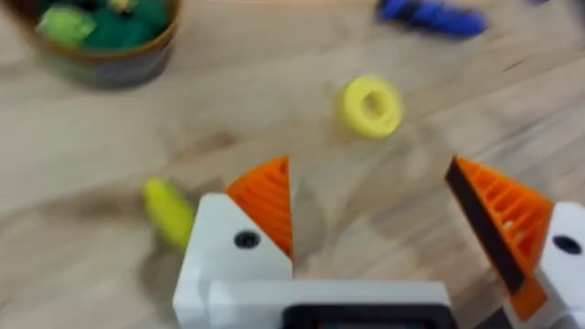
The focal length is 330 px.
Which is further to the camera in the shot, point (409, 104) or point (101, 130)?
point (409, 104)

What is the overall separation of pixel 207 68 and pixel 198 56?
2.0 cm

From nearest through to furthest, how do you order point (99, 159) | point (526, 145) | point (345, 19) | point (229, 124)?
point (99, 159) → point (229, 124) → point (345, 19) → point (526, 145)

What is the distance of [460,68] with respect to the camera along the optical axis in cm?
63.8

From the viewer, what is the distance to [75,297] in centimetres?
29.4

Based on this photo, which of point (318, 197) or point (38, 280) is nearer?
point (38, 280)

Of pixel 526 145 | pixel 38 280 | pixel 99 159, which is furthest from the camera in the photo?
pixel 526 145

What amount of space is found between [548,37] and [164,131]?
0.972m

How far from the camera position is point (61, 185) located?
312mm

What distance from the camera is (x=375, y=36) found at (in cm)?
56.5

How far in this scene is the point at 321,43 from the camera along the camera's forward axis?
506 mm

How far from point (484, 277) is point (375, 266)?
20.4cm

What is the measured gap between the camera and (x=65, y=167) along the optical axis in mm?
317

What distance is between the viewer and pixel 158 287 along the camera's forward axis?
32.3 centimetres

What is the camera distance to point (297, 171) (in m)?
0.422

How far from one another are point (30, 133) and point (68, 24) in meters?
0.108

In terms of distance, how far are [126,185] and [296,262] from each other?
0.202m

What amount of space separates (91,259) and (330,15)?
470 mm

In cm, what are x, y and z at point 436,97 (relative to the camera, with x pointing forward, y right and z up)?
(58.3, 25.7, 12.4)

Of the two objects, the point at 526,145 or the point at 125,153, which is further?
the point at 526,145

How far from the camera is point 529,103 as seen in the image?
0.707 metres

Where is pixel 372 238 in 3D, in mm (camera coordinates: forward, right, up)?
(440, 109, -94)

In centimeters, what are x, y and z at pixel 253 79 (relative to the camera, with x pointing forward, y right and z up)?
(43.5, -4.7, 11.6)
